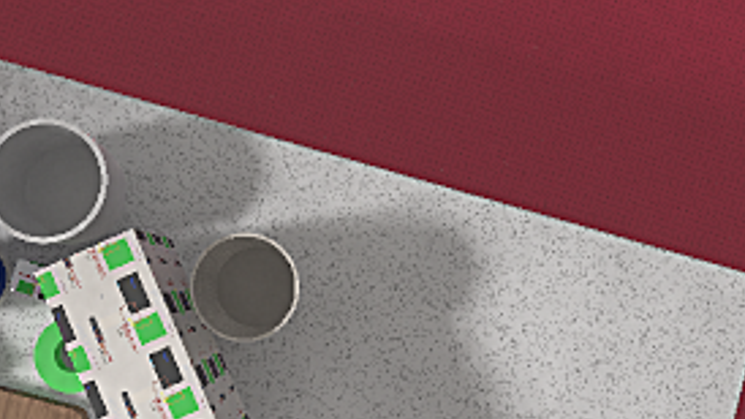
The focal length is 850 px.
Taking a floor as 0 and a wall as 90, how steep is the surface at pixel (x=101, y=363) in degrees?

0°.

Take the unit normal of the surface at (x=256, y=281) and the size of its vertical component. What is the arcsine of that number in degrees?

90°.

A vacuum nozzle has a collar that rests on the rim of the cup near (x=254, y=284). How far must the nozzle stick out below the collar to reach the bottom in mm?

102 mm.

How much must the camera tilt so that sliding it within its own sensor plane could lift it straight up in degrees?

84°.

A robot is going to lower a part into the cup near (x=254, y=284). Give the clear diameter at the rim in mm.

84 mm.

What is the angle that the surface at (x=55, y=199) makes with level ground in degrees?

0°.

